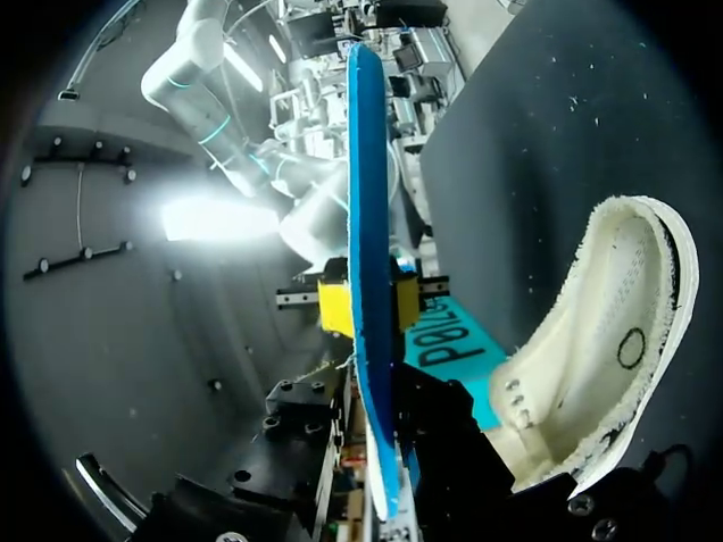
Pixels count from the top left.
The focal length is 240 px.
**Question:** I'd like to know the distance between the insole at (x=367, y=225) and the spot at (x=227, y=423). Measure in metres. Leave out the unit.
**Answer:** 3.44

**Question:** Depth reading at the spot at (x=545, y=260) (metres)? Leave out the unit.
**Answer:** 0.18

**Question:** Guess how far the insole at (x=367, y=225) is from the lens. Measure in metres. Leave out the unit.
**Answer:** 0.07

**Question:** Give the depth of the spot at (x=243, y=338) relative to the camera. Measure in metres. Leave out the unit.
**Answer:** 3.19

